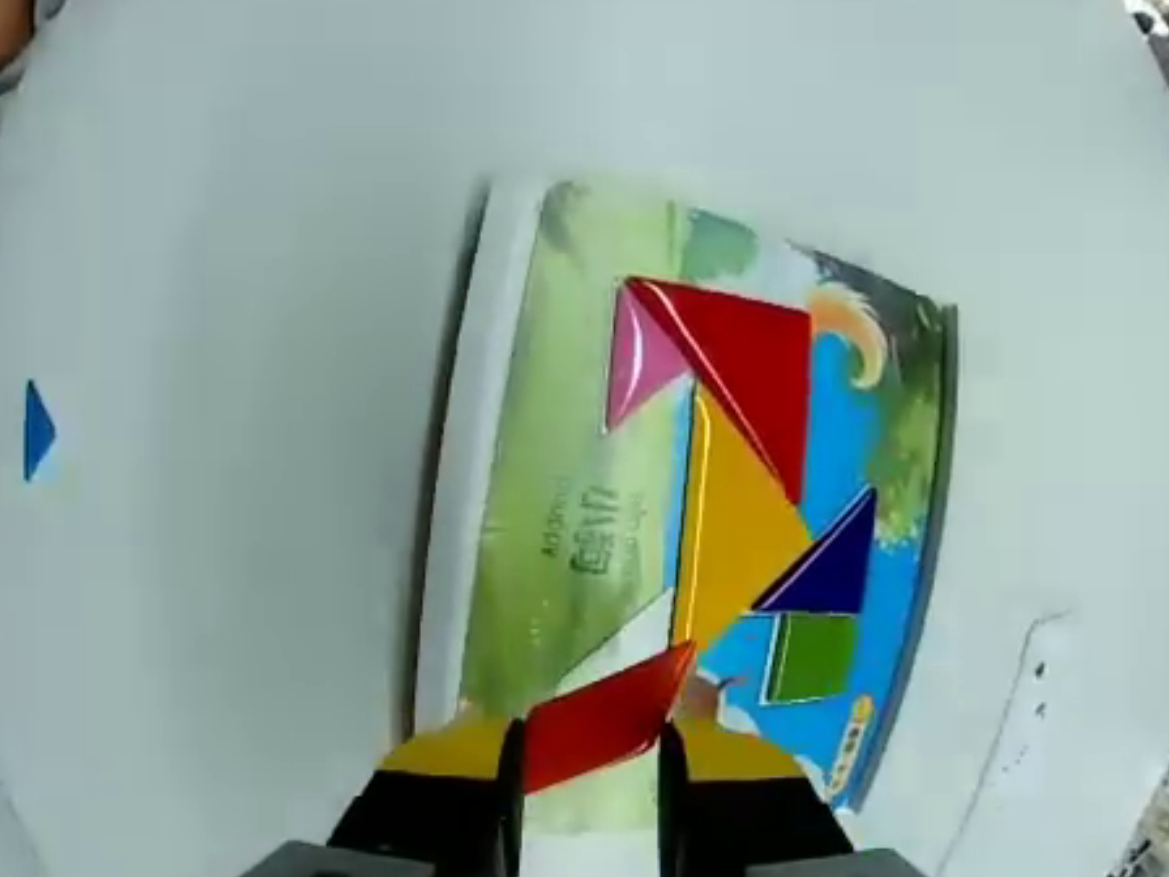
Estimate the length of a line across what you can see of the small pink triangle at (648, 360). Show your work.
Actual size ≈ 2.2 cm
Opposite edges: (613, 357), (688, 364)
Size in the image = √((688 - 613)² + (364 - 357)²) = 75 px
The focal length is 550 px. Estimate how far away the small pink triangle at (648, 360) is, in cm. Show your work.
Distance = focal length × actual size / size in the image = 550 × 2.2 / 75 = 16.1 cm
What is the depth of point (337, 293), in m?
0.155
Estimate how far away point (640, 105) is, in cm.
16.9
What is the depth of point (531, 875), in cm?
17.9
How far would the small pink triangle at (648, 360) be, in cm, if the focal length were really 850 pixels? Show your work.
Distance = focal length × actual size / size in the image = 850 × 2.2 / 75 = 24.9 cm
